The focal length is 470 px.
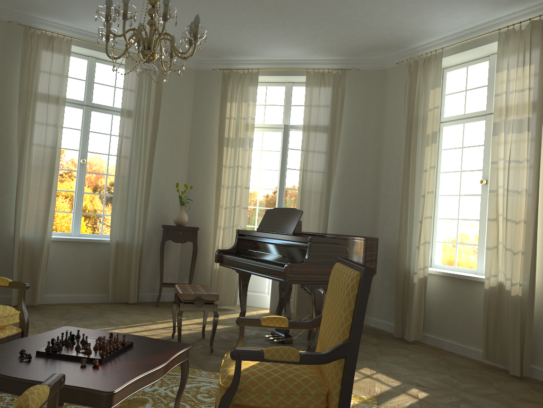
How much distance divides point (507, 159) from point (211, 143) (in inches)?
159

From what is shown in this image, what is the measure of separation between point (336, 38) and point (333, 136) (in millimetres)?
1269

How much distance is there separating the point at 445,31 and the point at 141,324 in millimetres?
4816

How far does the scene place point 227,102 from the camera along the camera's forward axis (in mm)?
6810

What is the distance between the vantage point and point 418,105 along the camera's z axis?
573 cm

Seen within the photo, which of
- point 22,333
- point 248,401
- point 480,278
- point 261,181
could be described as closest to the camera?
point 248,401

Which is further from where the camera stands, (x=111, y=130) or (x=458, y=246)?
(x=111, y=130)

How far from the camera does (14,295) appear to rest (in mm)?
5684

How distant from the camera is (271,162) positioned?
7.12 m

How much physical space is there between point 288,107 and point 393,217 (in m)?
2.30

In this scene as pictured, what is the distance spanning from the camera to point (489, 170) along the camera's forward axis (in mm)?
5335

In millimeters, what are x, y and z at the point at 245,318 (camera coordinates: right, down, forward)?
(-147, 655, 2697)

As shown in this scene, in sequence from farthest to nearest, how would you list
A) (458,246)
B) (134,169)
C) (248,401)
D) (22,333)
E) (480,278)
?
(134,169), (458,246), (480,278), (22,333), (248,401)

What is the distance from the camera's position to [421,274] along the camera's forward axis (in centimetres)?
541

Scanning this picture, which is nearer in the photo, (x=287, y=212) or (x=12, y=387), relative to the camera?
(x=12, y=387)

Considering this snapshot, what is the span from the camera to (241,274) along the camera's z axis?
18.2ft

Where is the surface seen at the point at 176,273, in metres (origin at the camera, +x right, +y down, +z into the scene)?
(-1.42, 1.04, 7.00)

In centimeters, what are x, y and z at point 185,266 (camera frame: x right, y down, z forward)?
(-127, 93, 700)

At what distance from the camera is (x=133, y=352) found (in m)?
2.57

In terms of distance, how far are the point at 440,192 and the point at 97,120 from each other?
4784 mm

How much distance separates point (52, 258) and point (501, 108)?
18.5 feet

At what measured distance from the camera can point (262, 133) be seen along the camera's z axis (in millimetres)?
7180

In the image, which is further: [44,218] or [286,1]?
[44,218]
